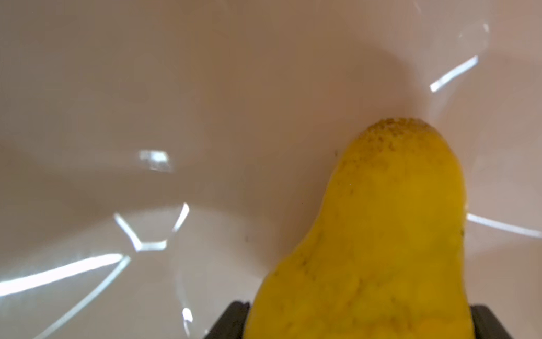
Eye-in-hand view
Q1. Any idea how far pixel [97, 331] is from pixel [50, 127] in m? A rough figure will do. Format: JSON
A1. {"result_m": 0.06}

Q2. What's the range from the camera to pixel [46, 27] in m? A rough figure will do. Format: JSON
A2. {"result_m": 0.09}

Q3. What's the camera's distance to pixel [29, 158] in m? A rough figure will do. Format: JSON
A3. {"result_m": 0.10}

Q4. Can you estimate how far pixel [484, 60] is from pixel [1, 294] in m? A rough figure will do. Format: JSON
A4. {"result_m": 0.14}

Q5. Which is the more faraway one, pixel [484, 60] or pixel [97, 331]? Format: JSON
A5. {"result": "pixel [97, 331]"}

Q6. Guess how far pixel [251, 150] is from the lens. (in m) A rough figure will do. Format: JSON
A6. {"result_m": 0.11}

